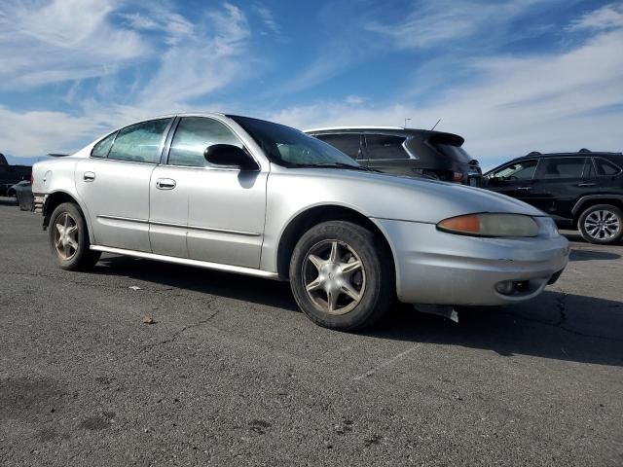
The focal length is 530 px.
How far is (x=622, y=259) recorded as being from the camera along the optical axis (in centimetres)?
762

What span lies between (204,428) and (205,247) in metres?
2.06

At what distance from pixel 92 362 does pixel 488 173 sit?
362 inches

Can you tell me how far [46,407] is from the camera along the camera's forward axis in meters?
2.33

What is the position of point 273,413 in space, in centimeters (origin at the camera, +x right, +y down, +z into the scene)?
(-17, 78, 231)

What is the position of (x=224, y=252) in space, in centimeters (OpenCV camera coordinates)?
(-65, 14, 399)

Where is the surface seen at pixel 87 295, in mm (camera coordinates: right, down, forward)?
(-1814, 500, 4309)

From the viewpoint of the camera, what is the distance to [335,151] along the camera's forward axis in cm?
485

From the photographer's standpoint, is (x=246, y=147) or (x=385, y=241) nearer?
(x=385, y=241)

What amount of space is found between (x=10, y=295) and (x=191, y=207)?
1610mm

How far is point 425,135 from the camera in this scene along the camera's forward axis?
289 inches

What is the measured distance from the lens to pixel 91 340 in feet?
10.6

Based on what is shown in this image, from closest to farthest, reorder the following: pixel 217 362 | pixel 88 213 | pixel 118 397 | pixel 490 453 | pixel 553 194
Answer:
pixel 490 453 → pixel 118 397 → pixel 217 362 → pixel 88 213 → pixel 553 194

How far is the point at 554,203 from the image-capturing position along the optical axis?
32.6 feet

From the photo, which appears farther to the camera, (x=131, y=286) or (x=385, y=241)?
(x=131, y=286)

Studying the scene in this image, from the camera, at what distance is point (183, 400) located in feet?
7.94

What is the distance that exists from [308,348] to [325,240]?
747mm

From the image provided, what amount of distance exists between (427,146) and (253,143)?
12.6ft

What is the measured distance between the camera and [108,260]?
235 inches

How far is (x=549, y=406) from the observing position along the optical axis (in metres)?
2.50

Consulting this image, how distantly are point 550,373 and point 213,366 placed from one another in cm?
184

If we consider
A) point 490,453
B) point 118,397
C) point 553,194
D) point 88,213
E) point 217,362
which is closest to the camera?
point 490,453

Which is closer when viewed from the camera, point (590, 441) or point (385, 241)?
point (590, 441)
